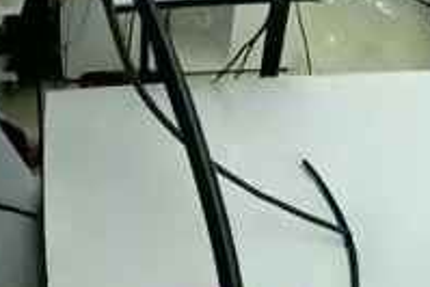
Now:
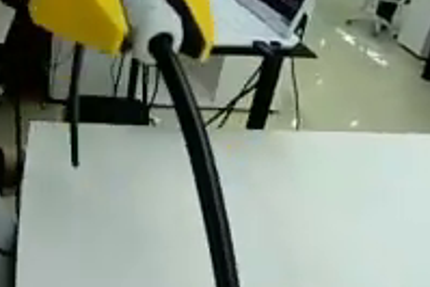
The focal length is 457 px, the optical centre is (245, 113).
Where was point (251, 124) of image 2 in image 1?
[263, 74]
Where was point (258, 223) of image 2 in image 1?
[277, 164]
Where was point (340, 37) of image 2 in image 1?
out of view
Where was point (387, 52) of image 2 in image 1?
[396, 2]
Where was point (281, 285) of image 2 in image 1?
[306, 221]
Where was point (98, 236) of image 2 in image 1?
[122, 189]
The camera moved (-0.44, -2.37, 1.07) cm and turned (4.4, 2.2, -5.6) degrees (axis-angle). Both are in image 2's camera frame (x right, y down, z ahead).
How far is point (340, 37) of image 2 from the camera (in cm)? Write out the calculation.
Same point in image 1: out of view, so can't triangulate
Depth by eye: about 410.2 cm
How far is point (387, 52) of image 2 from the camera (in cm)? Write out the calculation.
Same point in image 1: (396, 2)
Lens distortion: too large to triangulate
Depth by eye: about 401.0 cm
